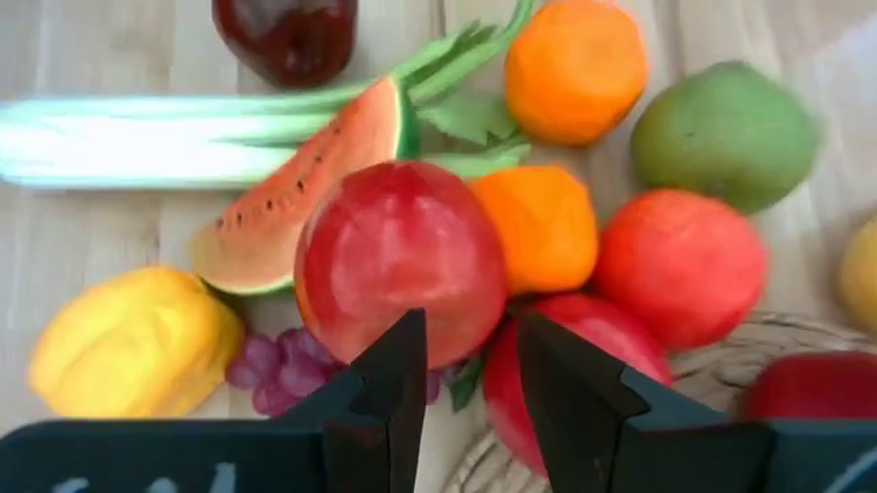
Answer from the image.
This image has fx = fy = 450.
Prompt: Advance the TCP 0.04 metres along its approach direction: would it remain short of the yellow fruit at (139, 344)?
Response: yes

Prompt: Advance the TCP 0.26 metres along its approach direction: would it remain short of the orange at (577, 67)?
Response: no

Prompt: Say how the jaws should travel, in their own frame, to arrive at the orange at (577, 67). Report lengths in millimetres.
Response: The fingertips will meet the orange at (577, 67) after a gripper-frame move of 58 millimetres right, 62 millimetres up and 137 millimetres forward.

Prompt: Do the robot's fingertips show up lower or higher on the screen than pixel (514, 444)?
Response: The robot's fingertips are higher in the shot.

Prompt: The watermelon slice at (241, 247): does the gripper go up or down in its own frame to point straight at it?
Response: It's down.

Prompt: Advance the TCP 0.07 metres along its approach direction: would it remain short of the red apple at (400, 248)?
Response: no

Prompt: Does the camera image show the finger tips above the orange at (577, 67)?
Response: No.

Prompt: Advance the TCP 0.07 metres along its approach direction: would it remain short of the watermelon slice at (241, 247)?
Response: yes

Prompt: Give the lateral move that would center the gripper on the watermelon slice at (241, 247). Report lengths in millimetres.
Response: About 110 millimetres left.

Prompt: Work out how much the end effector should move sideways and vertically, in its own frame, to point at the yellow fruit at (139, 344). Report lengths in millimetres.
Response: It's 139 millimetres left and 50 millimetres down in the gripper's frame.

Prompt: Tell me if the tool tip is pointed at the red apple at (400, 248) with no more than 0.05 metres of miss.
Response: yes

